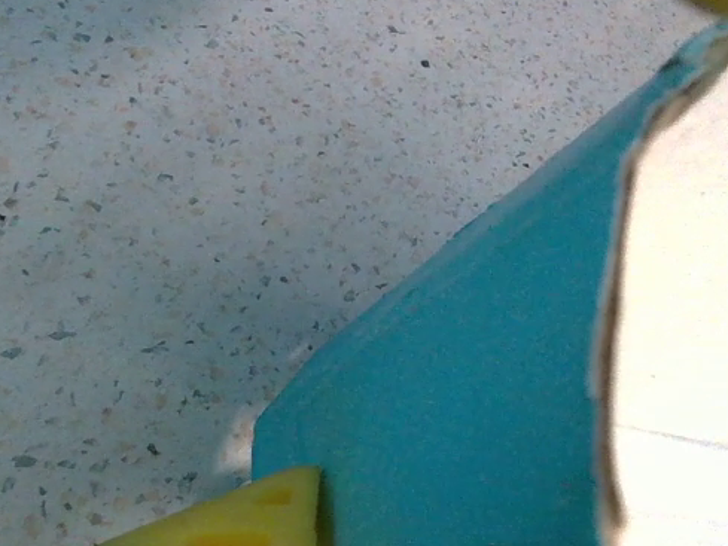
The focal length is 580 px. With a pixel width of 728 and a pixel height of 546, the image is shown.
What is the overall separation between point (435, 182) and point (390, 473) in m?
0.154

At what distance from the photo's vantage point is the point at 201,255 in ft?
0.539

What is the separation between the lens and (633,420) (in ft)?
0.599

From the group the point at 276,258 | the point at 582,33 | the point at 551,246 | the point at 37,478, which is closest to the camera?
the point at 551,246

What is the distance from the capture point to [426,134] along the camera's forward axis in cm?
21.3

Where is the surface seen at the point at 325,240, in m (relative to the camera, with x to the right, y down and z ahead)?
(-0.012, -0.010, 0.182)

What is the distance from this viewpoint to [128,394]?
144 mm

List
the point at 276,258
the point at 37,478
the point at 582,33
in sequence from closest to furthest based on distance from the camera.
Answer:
1. the point at 37,478
2. the point at 276,258
3. the point at 582,33

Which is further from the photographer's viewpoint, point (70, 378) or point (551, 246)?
point (70, 378)

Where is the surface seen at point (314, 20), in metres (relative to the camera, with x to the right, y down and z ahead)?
(-0.018, -0.092, 0.211)

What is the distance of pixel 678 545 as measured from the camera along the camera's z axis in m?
0.177

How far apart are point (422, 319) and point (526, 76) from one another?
208 millimetres

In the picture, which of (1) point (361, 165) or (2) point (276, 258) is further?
(1) point (361, 165)

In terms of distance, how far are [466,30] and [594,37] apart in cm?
7.2

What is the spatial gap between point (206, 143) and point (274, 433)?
0.098 m

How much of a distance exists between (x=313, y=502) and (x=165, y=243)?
10.5cm

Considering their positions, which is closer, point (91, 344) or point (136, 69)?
point (91, 344)

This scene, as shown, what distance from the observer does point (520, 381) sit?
49 millimetres

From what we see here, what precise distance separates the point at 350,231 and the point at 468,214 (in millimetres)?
47

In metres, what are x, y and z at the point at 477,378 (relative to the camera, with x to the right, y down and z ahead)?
(0.010, 0.010, 0.054)

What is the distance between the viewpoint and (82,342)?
143mm

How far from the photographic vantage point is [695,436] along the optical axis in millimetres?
189

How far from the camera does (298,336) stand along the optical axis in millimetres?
168
